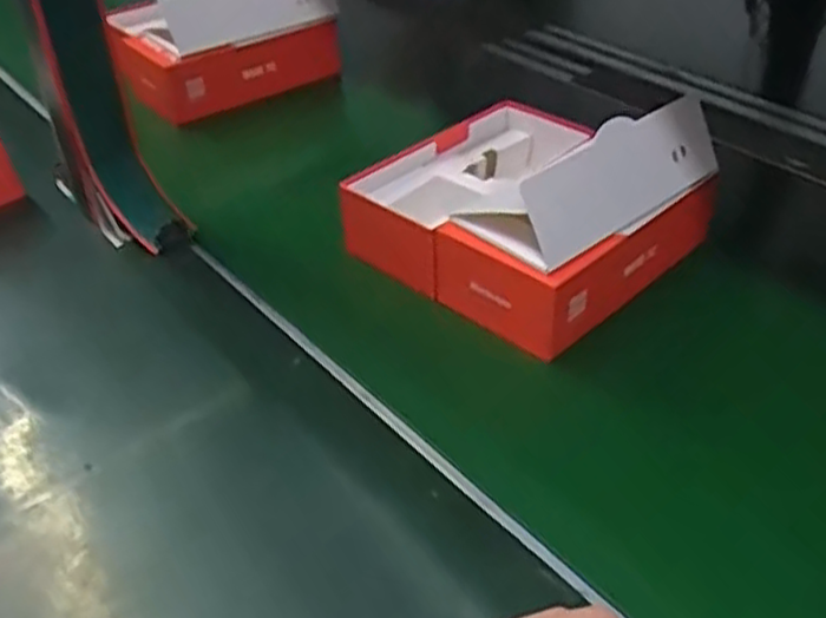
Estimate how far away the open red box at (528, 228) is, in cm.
58.3
